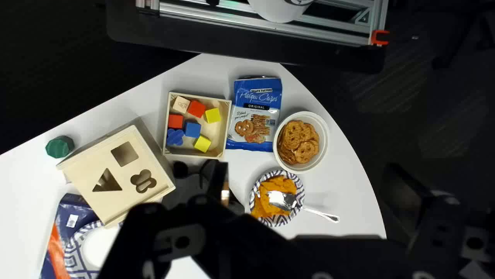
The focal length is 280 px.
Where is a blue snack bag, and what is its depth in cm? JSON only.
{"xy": [255, 110], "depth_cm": 67.4}
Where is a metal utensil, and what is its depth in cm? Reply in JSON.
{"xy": [284, 200], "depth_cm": 74.2}
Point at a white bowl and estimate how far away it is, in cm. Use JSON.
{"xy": [325, 140], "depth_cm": 71.6}
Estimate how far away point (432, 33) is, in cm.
166.6
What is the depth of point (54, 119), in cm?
128.5
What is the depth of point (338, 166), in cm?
79.3
